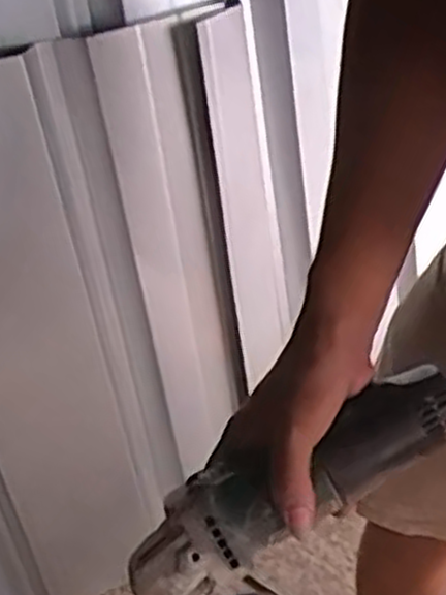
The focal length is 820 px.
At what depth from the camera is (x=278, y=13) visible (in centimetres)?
106.5

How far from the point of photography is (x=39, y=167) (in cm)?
110.1

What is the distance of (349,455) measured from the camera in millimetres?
507

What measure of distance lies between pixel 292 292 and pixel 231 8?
0.396m

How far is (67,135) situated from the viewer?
0.979 metres

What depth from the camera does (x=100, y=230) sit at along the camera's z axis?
3.456ft

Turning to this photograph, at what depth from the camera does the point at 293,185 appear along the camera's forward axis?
1.157m

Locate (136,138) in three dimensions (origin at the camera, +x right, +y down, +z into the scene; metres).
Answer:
(-0.102, -0.185, 0.999)

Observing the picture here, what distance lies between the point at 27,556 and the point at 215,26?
2.835ft

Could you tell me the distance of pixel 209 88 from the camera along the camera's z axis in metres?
0.996

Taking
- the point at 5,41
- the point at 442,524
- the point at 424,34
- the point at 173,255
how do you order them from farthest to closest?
the point at 173,255
the point at 5,41
the point at 442,524
the point at 424,34

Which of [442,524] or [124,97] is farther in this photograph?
[124,97]

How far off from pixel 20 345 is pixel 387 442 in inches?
31.41

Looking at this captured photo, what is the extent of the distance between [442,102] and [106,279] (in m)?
0.644

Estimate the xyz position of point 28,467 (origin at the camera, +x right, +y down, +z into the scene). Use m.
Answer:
(-0.309, 0.270, 1.282)

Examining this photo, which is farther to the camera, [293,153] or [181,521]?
[293,153]

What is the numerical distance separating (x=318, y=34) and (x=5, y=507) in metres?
0.829

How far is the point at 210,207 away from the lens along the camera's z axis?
3.472 ft

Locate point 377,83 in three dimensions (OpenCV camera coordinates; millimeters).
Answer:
(93, -128, 508)

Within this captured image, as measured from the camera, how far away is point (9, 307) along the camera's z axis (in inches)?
45.23

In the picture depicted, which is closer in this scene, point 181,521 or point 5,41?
point 181,521

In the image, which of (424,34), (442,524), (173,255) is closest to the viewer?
(424,34)

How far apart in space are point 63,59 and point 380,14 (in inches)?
21.50
